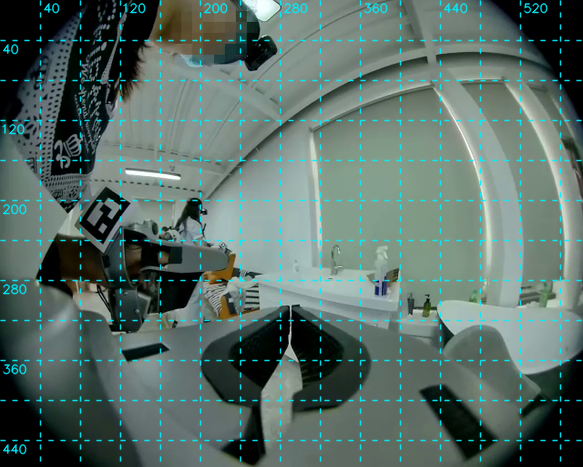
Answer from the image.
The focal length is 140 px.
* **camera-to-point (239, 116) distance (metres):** 1.65
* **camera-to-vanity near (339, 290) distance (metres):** 0.72
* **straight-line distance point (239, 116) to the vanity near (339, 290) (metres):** 2.62
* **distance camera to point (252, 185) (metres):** 2.29
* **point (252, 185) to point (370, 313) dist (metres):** 2.41
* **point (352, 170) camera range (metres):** 1.29
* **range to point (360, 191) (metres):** 1.24
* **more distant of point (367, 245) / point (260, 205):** point (260, 205)
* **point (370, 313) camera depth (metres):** 0.55
